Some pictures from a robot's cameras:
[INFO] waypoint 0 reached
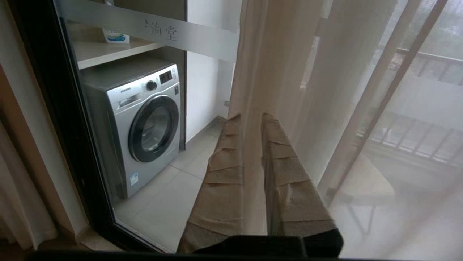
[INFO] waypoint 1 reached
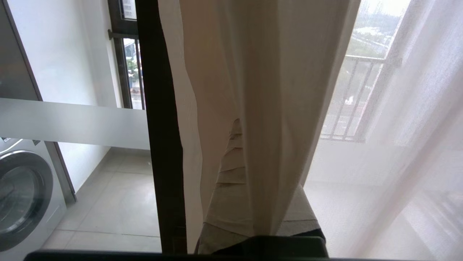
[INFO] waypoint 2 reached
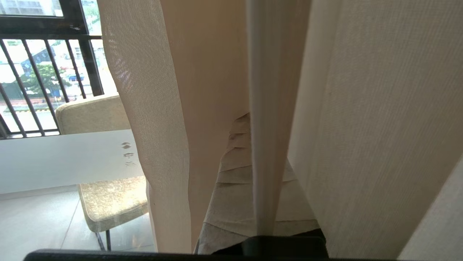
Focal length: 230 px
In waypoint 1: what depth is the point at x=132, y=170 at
77.0 inches
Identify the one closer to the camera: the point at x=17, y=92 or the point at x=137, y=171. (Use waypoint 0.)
The point at x=17, y=92
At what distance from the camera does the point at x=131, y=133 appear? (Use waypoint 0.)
54.0 inches
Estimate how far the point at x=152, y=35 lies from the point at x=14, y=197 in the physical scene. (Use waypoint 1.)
54.8 inches
